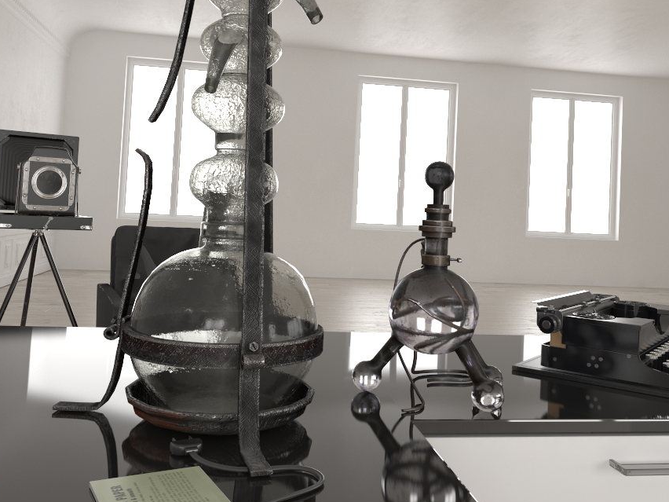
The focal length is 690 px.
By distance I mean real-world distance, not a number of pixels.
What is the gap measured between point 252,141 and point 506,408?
0.47 meters

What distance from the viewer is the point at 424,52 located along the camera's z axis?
36.8 ft

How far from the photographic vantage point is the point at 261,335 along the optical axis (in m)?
0.70

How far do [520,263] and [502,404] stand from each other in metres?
11.7

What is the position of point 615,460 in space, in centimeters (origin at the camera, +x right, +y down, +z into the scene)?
(35, 26, 87)

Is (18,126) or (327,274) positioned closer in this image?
(18,126)

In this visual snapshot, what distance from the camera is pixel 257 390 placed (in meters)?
0.70

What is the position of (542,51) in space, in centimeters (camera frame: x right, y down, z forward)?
(332, -317, 1074)

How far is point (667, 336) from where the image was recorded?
3.86 ft

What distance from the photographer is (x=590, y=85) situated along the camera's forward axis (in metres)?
12.2

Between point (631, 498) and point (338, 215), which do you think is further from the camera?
point (338, 215)

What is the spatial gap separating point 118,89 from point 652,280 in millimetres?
9891

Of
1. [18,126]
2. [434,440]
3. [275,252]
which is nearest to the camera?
[434,440]

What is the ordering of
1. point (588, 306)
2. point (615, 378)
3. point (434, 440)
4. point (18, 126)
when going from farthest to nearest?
point (18, 126), point (588, 306), point (615, 378), point (434, 440)

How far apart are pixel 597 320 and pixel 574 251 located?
1194 centimetres

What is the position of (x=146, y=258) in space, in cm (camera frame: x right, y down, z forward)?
(-119, 5, 446)

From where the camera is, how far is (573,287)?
39.3ft

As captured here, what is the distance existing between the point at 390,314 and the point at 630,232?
1272 cm

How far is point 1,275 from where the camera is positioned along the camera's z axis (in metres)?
8.55

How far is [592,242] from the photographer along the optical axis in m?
12.4

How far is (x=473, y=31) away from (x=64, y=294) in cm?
743

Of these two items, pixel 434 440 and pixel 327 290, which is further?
pixel 327 290

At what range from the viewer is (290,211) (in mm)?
11568
